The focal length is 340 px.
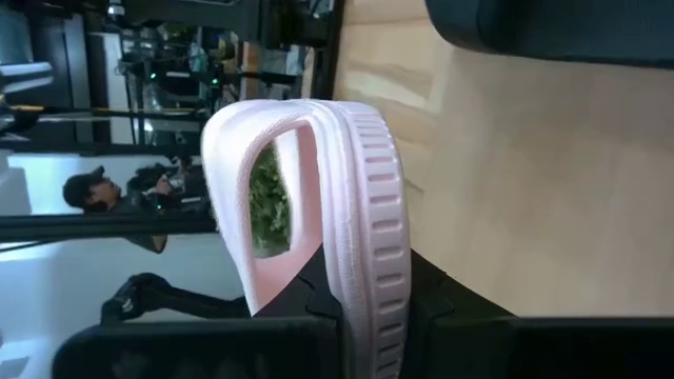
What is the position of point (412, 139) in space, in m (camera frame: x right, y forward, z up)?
(0.095, 0.419, 0.060)

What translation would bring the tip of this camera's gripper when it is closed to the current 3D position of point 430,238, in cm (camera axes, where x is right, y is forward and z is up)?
(7.9, 21.0, -2.9)

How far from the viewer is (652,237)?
0.169 m

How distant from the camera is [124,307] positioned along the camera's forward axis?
0.718m

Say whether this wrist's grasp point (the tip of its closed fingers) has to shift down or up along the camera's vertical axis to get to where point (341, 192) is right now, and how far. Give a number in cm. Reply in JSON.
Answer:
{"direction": "up", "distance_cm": 1.8}

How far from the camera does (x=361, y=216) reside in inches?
2.94

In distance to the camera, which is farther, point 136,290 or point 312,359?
point 136,290

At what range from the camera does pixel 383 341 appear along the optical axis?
0.235 feet

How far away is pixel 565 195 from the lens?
20.7 centimetres

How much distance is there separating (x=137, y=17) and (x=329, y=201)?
670 mm

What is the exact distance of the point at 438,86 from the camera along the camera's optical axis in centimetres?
37.3

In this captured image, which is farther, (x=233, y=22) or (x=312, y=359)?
(x=233, y=22)

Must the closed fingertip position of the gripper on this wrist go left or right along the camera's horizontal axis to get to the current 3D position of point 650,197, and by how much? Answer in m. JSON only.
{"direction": "right", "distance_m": 0.147}

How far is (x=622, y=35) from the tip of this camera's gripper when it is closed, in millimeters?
155

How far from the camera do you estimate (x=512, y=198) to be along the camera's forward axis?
241mm

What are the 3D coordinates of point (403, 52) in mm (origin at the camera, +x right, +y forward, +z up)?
(87, 430, 171)

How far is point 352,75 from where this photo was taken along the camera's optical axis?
564 millimetres

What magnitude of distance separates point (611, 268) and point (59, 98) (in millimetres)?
4832

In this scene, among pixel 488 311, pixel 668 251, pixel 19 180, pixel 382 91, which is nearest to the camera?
pixel 488 311

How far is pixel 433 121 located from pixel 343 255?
0.341 metres

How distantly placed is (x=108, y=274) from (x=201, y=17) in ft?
12.999

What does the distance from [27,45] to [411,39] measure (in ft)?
15.424

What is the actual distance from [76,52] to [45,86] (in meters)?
0.520

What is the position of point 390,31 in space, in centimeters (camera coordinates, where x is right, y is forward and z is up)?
(7.5, 45.9, 21.2)

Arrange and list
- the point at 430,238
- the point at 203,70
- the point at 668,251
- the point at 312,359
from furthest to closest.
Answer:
the point at 203,70
the point at 430,238
the point at 668,251
the point at 312,359

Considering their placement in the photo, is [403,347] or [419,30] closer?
[403,347]

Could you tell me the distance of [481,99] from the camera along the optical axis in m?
0.264
